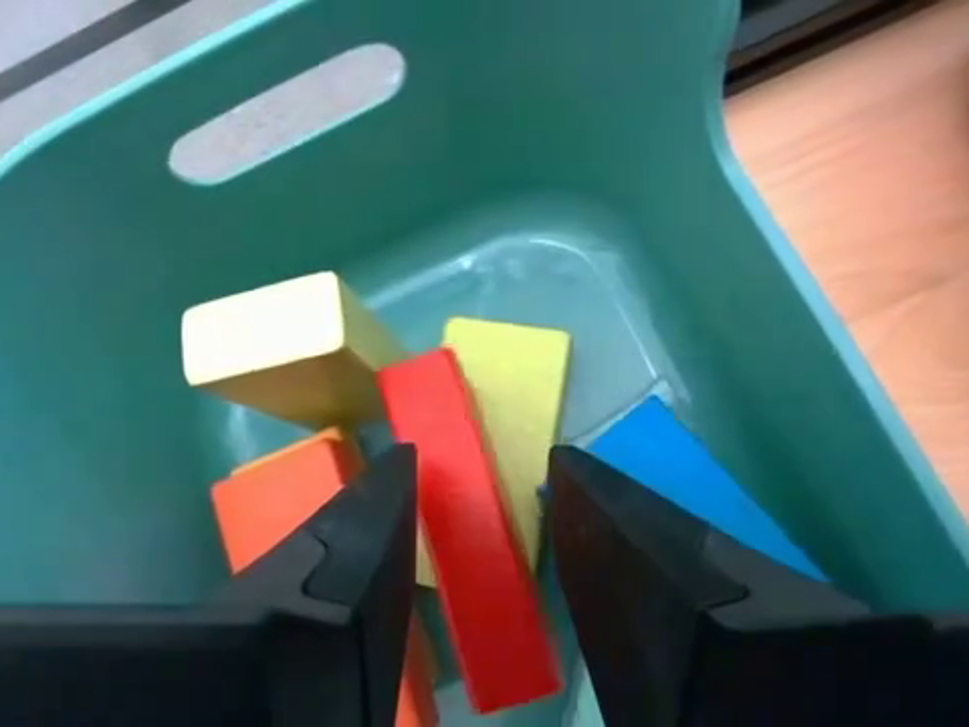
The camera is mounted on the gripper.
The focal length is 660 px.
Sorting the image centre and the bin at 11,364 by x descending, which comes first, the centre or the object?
The centre.
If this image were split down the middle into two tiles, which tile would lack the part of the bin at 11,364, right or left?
Right.
